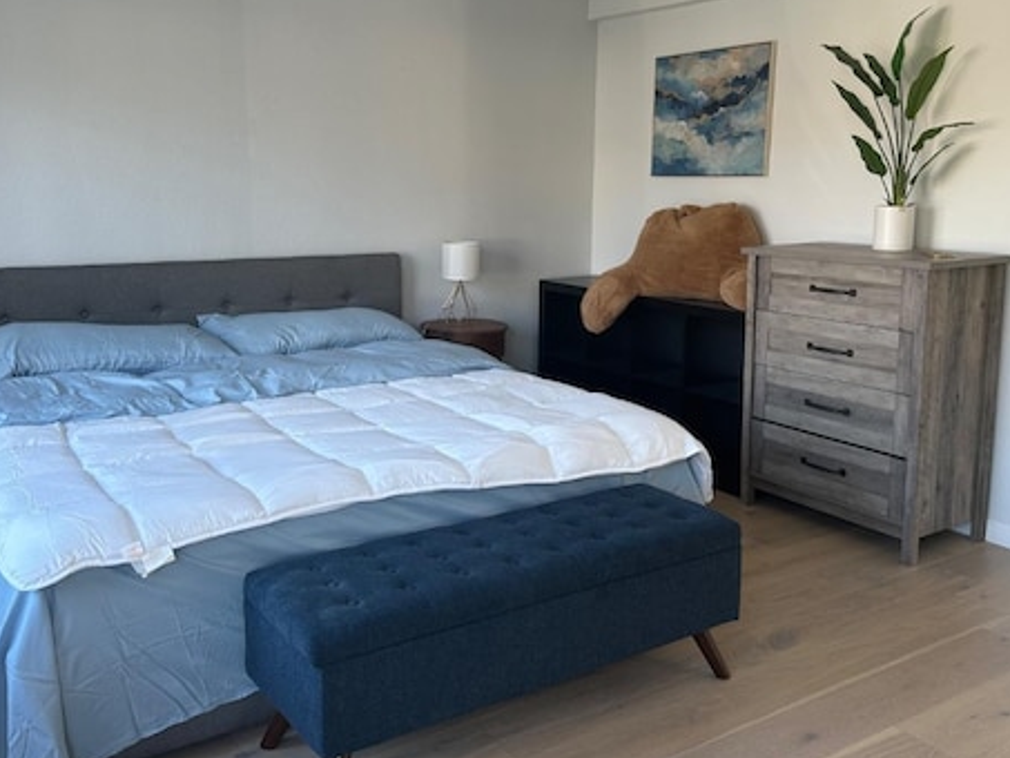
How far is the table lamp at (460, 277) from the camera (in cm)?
443.4
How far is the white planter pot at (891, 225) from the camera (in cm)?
340.2
